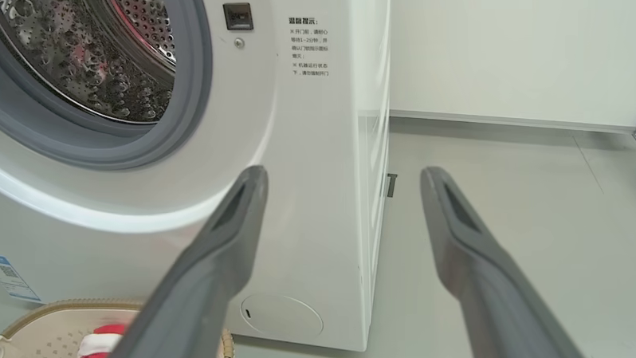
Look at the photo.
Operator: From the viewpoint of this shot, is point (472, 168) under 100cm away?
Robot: Yep.
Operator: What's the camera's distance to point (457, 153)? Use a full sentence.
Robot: The depth at point (457, 153) is 89cm.
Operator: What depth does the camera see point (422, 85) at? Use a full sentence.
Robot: Relative to the camera, point (422, 85) sits at a depth of 86cm.
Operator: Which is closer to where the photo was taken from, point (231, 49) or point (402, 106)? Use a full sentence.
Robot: Looking at point (231, 49) and point (402, 106), what sits nearer the lens is point (231, 49).
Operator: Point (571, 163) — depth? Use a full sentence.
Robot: Looking through the camera, point (571, 163) is about 84cm away.
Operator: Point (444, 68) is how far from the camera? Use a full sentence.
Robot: Point (444, 68) sits 83cm from the camera.
